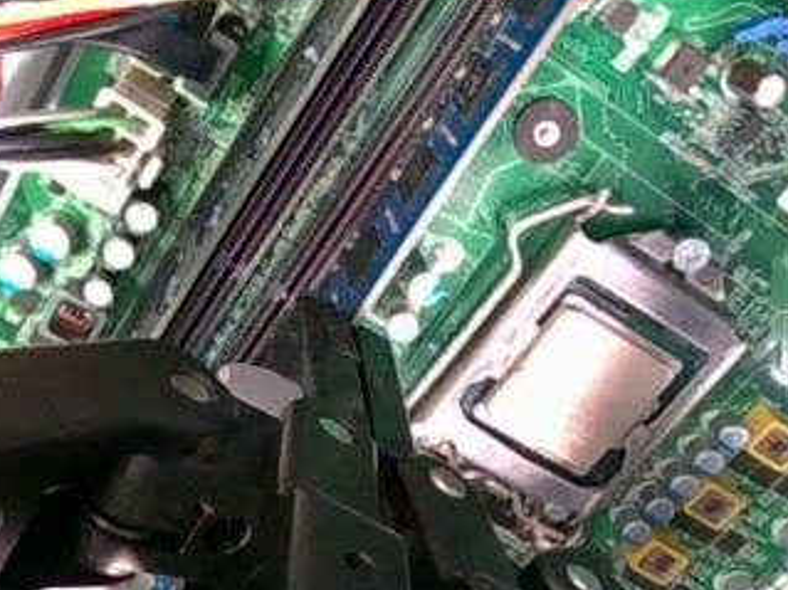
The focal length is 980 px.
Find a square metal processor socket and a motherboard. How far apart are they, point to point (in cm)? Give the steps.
Square metal processor socket: pixel (589, 376), depth ≈ 20.0 cm
Motherboard: pixel (687, 233), depth ≈ 18.9 cm
Gap across the image ≈ 3.1 cm
Depth gap = 20.0 - 18.9 = 1.1 cm
Straight-line distance = sqrt(gap across the image^2 + depth gap^2) = sqrt(3.1^2 + 1.1^2) = 3.3 cm
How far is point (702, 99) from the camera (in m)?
0.177
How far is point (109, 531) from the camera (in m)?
0.112
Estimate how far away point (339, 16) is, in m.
0.158
